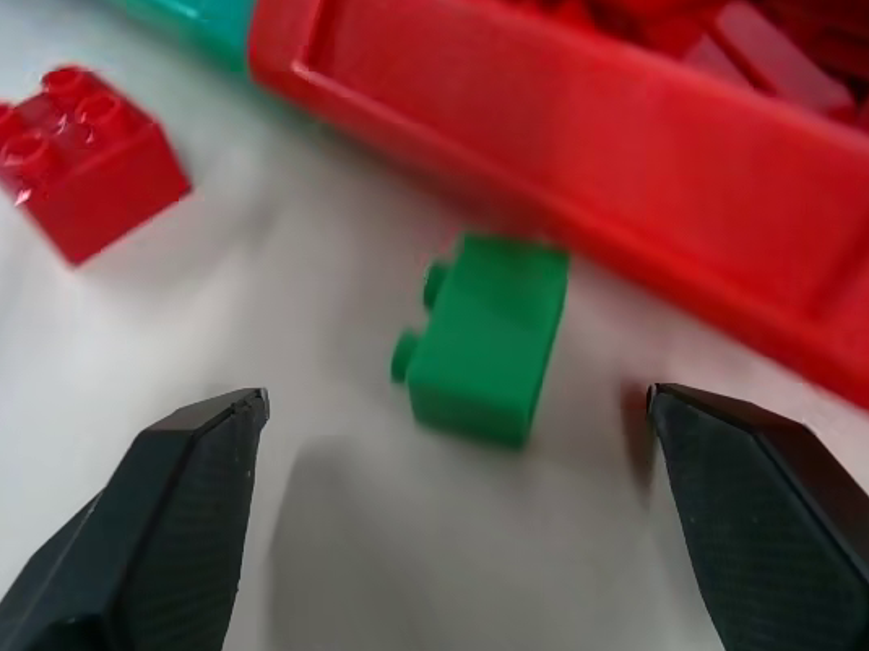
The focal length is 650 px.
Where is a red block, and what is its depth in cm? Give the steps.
Location: (77, 158)
Edges: (29, 97), (140, 223)
Size in pixels = √((140 − 29)² + (223 − 97)²) = 168 px
Real size ≈ 3.2 cm
Distance from the camera = focal length × real size ÷ size in pixels = 650 × 3.2 ÷ 168 = 12.4 cm
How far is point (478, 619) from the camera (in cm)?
9.2
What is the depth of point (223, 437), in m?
0.082
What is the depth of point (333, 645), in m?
0.091
